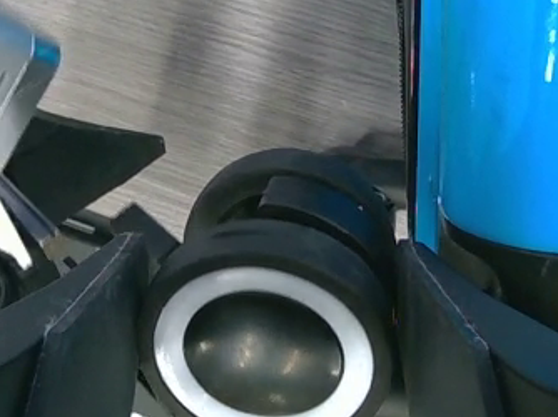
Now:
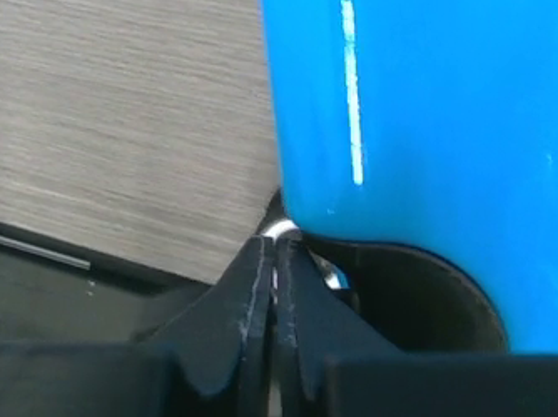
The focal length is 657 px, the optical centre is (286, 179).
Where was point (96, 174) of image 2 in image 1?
hidden
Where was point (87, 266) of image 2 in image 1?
[92, 230]
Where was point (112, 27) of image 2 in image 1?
out of view
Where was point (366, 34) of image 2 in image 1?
out of view
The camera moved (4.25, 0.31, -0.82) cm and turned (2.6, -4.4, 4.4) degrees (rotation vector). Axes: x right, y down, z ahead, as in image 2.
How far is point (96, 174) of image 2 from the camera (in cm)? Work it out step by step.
In image 1: hidden, so can't triangulate
Estimated depth ≈ 39.1 cm
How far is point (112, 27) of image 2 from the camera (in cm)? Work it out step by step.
In image 1: out of view, so can't triangulate
Estimated depth ≈ 36.6 cm
